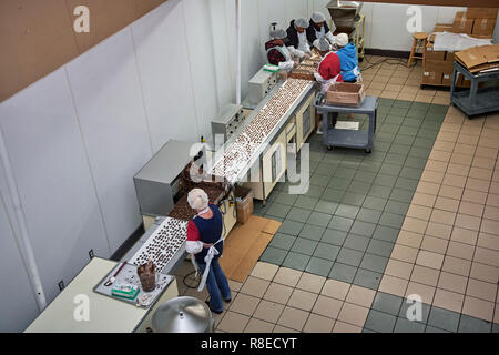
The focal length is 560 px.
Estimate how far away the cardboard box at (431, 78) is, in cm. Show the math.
Endpoints: (421, 78), (441, 78)
True size ~ 38.4 cm
Size in pixels = 441 - 421 = 20 px
Distance from the camera = focal length * true size / size in pixels = 560 * 38.4 / 20 = 1075.2 cm
